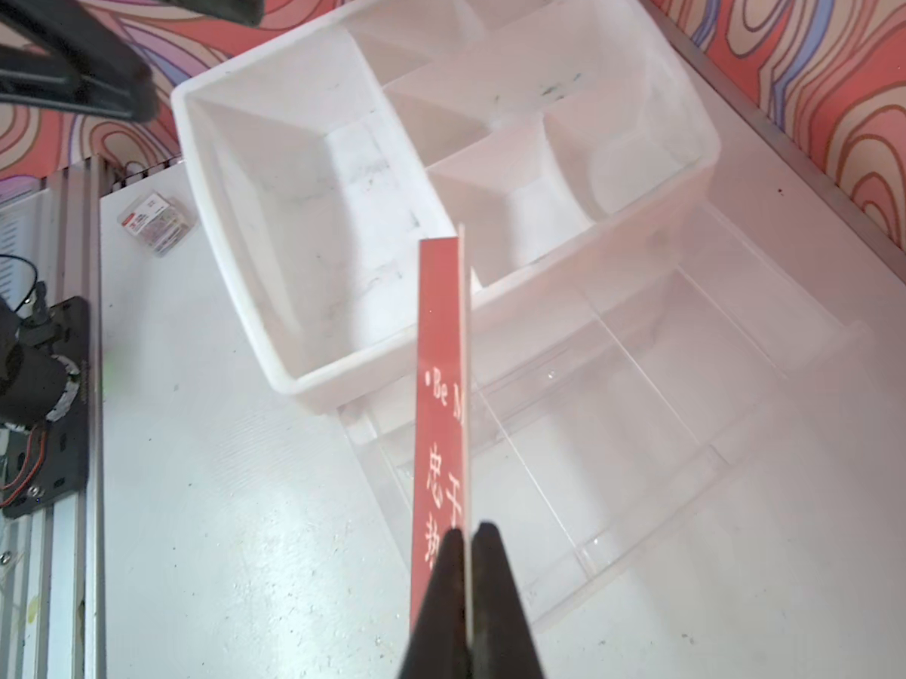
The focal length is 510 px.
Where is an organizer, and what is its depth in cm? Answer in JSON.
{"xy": [488, 101], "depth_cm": 29.8}
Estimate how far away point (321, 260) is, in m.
0.283
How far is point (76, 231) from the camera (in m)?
0.599
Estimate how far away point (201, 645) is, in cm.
38.2
